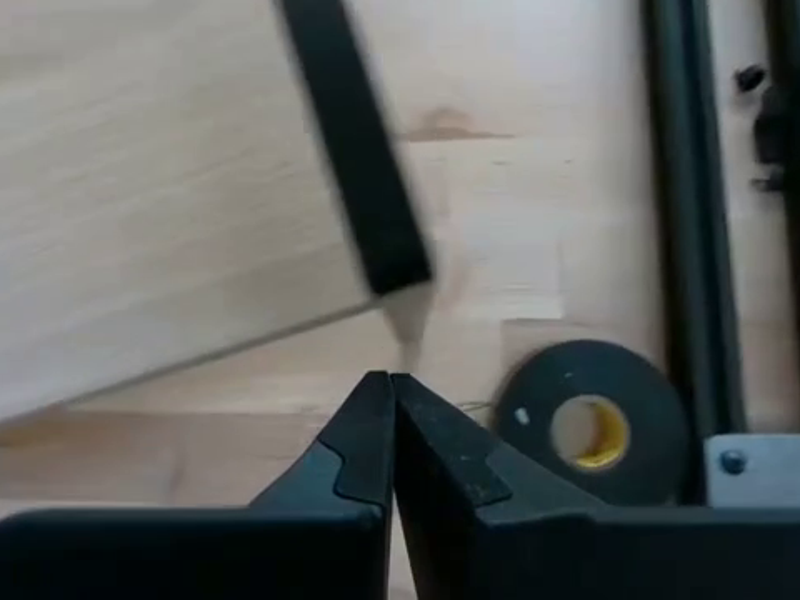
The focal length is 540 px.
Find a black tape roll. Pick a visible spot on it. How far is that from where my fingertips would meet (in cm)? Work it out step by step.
Where the fingertips would meet: at (393, 395), depth ≈ 10.9 cm
Black tape roll: at (584, 367), depth ≈ 23.0 cm
Forward = object depth - fingertip depth = 23.0 - 10.9 = 12.1 cm
Right of the fingertips ≈ 9.3 cm
Down from the fingertips ≈ 0.9 cm
Total distance = sqrt(forward^2 + right^2 + down^2) = sqrt(12.1^2 + 9.3^2 + 0.9^2) = 15.3 cm
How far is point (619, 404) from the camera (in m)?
0.226
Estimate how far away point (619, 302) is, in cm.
24.9
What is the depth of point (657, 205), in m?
0.252
